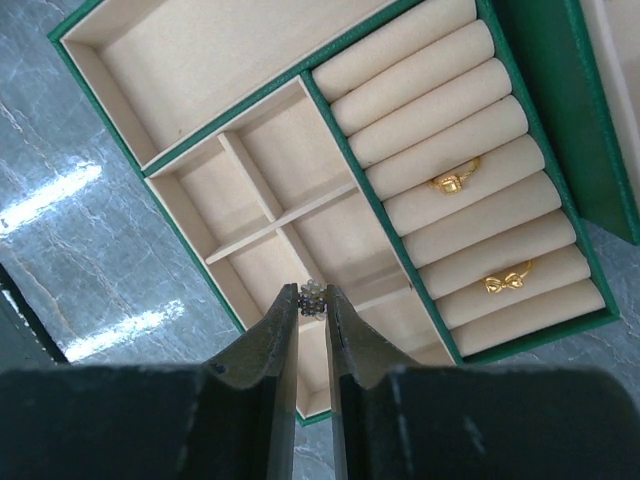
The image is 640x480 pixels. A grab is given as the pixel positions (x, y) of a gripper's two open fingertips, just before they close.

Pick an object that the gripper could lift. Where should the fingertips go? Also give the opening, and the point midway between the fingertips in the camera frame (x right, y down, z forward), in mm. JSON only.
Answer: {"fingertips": [[441, 145], [474, 211]], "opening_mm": 29, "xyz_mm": [55, -24, 153]}

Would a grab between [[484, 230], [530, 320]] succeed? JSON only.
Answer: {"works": true}

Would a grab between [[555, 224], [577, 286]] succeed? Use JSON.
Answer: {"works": false, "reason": "misses"}

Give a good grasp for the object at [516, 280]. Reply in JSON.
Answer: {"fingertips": [[494, 246], [516, 306]]}

